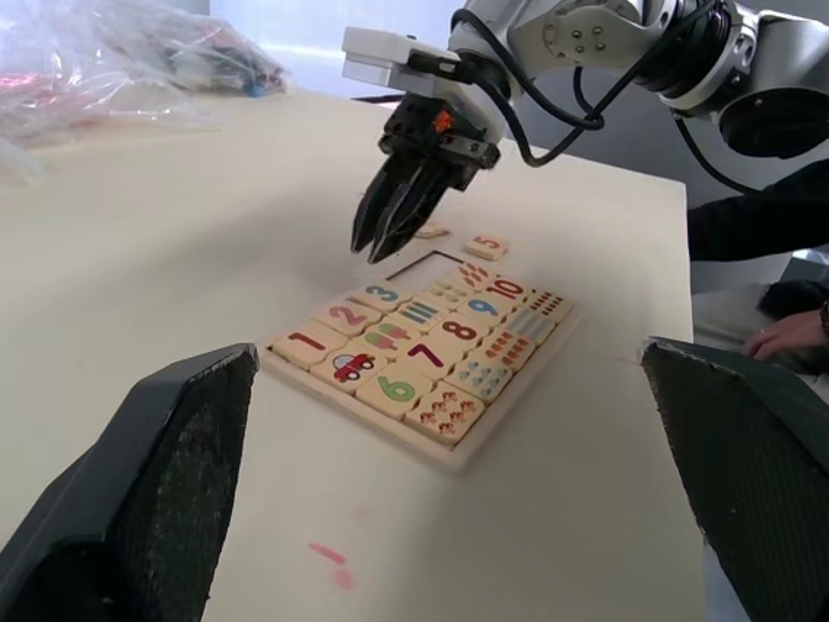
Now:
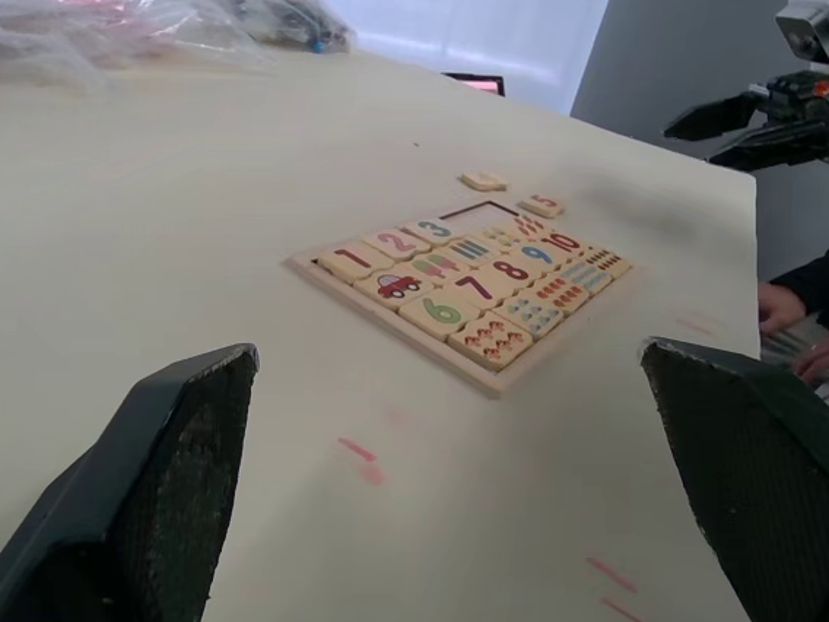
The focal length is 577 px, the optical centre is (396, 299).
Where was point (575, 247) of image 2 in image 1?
[519, 292]
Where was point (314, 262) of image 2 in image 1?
[269, 349]
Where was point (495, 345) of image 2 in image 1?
[449, 418]
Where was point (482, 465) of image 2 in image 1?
[445, 551]
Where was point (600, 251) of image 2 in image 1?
[543, 294]
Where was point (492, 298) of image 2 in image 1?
[443, 365]
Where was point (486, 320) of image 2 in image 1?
[439, 392]
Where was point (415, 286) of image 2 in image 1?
[369, 364]
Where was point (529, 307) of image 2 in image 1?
[479, 370]
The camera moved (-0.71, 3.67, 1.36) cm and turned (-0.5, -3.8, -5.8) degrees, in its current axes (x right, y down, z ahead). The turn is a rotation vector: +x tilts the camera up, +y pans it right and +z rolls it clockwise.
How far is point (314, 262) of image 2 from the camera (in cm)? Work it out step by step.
Same point in image 1: (269, 349)
Lens distortion: small
With the camera's turn undone = (269, 349) rotated by (0.5, 3.8, 5.8) degrees = (305, 332)
Parallax in y = 332 - 262 = 70 px
Pixels from centre = 332 - 299 = 33 px
Depth = (focal length · move down - pixels from centre · move ahead) / parallax = (577 · 3.67 - 33 · 1.36) / 70 = (2117.59 - 44.88) / 70 = 2072.71 / 70 = 29.6 cm
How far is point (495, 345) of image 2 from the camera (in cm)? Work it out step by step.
Same point in image 1: (449, 418)
Lens distortion: small
With the camera's turn undone = (449, 418) rotated by (0.5, 3.8, 5.8) degrees = (476, 420)
Parallax in y = 420 - 345 = 75 px
Pixels from centre = 420 - 299 = 121 px
Depth = (focal length · move down - pixels from centre · move ahead) / parallax = (577 · 3.67 - 121 · 1.36) / 75 = (2117.59 - 164.56) / 75 = 1953.03 / 75 = 26.0 cm
